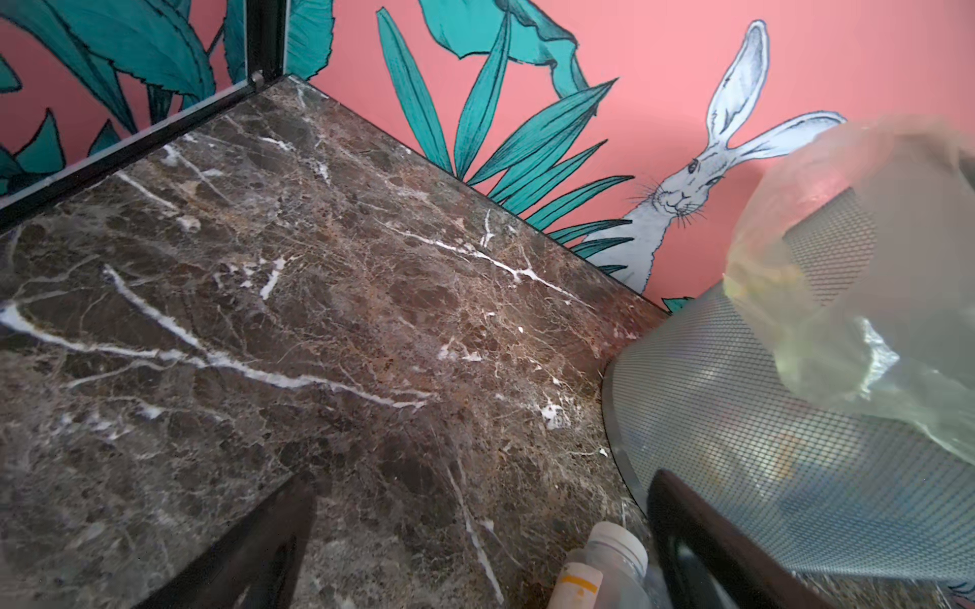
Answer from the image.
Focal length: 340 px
sideways + vertical offset from gripper axis to the white-capped bottle at (604, 572)
Answer in meters. Digits only. Use signs: + is right and up.
Answer:
+0.082, -0.157
What's the camera depth reading for the white-capped bottle at (604, 572) in meters? Digits only.
Answer:
0.216
